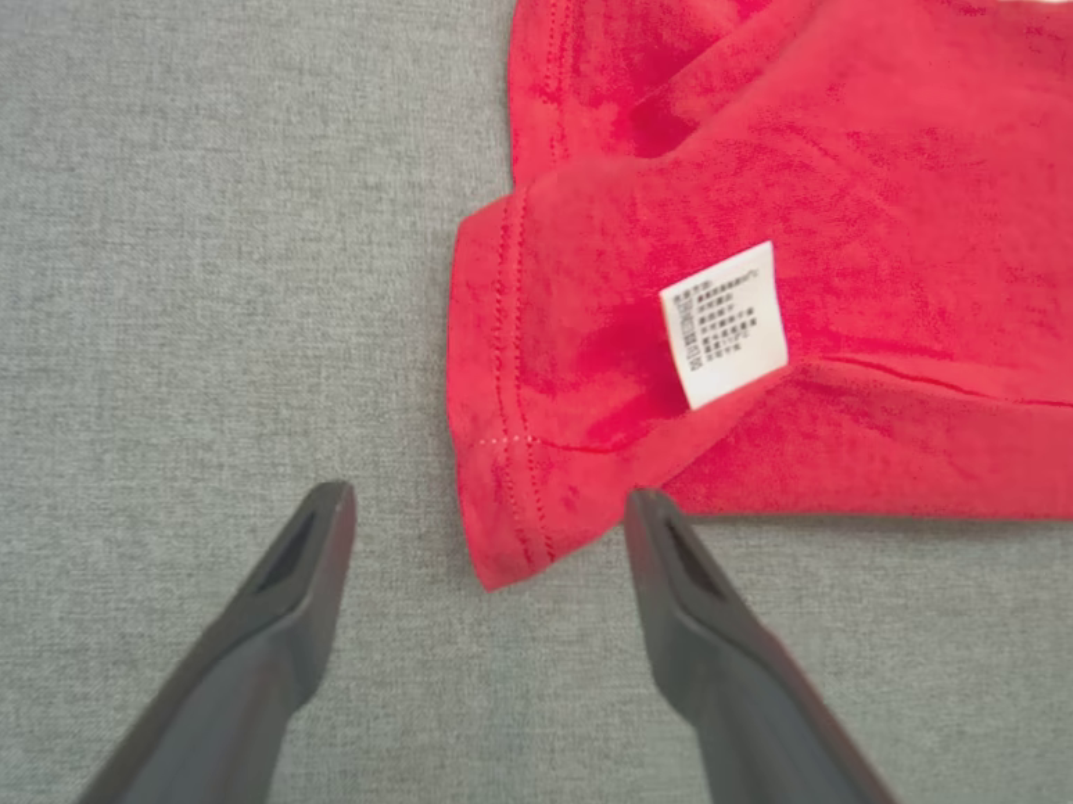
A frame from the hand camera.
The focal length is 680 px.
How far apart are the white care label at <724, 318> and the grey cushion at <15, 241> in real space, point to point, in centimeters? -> ~17.2 centimeters
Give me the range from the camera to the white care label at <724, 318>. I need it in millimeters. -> ~150 millimeters
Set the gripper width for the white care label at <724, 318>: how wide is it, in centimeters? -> ~2.5 centimeters
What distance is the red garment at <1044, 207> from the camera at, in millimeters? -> ~177 millimeters
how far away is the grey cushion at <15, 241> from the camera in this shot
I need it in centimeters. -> ~16.6 centimeters
